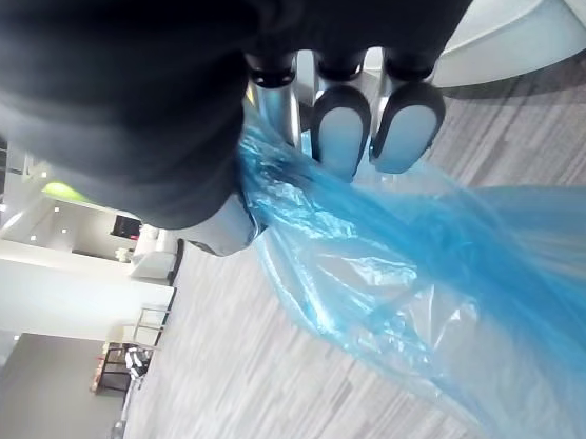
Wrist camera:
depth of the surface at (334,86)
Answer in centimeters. 7.7
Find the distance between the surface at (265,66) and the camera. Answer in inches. 2.8
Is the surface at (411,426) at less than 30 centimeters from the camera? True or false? false
